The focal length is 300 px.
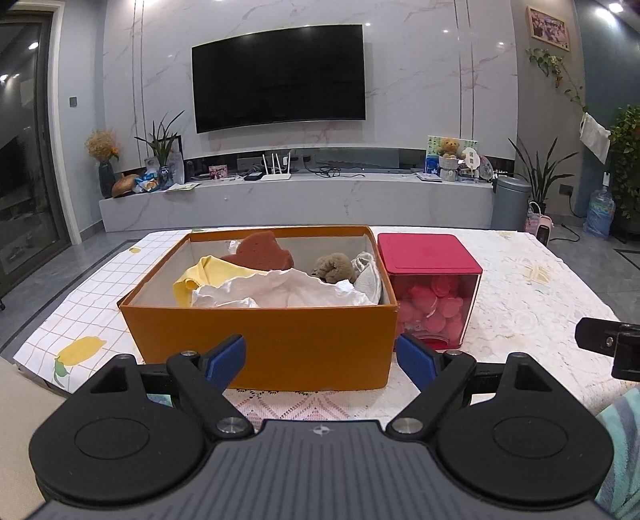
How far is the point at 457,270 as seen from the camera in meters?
0.307

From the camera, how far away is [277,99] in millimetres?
1728

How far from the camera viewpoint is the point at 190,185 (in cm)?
200.0

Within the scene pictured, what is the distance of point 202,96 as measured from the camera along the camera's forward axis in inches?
68.59

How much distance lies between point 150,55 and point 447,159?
7.884 ft

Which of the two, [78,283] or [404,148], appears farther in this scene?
[404,148]

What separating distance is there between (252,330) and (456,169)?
6.332ft

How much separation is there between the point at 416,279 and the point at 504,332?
18.9 centimetres

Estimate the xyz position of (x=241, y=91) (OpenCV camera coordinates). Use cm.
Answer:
(-52.3, -119.9, 171.5)

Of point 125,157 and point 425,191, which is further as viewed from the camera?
point 125,157

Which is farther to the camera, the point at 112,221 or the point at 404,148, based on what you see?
the point at 112,221

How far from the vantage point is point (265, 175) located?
1.969 meters

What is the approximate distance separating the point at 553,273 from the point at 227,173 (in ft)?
7.046

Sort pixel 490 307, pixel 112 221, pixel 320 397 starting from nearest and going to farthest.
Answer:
pixel 320 397 < pixel 490 307 < pixel 112 221

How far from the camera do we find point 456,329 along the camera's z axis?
1.127 ft

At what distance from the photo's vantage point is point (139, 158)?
6.893ft

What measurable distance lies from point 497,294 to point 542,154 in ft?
6.803

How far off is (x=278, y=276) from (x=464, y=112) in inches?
79.73

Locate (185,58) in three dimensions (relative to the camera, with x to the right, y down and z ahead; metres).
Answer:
(-0.995, -1.576, 1.658)

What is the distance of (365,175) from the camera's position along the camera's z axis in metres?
1.893

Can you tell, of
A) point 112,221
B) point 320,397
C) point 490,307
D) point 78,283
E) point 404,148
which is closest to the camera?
point 320,397

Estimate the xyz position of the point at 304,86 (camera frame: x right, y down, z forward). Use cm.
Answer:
(-9.3, -117.9, 167.1)

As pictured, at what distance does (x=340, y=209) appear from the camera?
1890 mm
